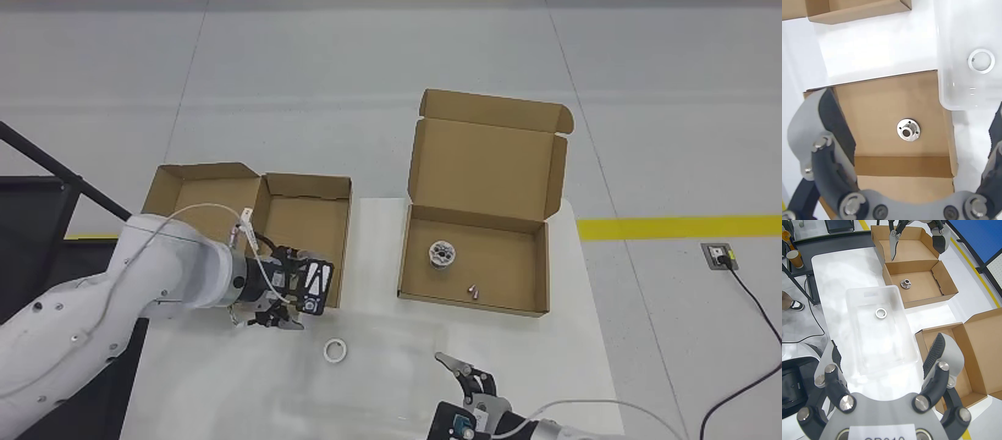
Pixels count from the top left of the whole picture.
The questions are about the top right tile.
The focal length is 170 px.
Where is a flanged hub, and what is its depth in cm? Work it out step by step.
Location: (908, 129)
Edges: (896, 130), (920, 130)
Apparent size = 920 - 896 = 24 px
True size ≈ 5.6 cm
Depth = focal length · true size / apparent size = 170 · 5.6 / 24 = 39.7 cm
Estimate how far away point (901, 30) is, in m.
0.359
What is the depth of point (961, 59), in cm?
33.8
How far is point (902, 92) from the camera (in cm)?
38.7
